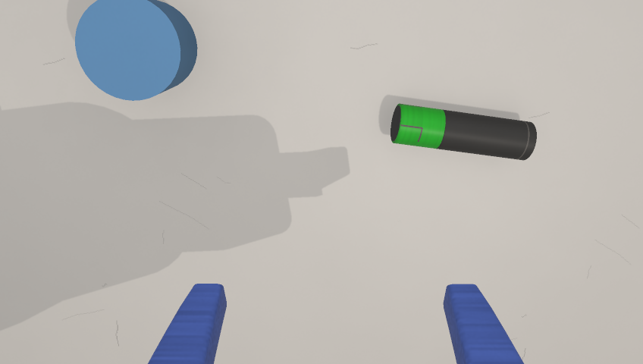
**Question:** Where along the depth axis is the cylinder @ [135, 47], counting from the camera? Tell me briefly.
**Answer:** Measured from the camera, the cylinder @ [135, 47] is 0.143 metres away.

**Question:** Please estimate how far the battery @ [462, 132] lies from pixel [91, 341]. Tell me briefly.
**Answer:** From the battery @ [462, 132] to pixel [91, 341] it is 0.172 metres.

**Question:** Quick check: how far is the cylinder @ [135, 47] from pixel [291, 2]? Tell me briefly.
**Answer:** The distance of the cylinder @ [135, 47] from pixel [291, 2] is about 0.055 metres.

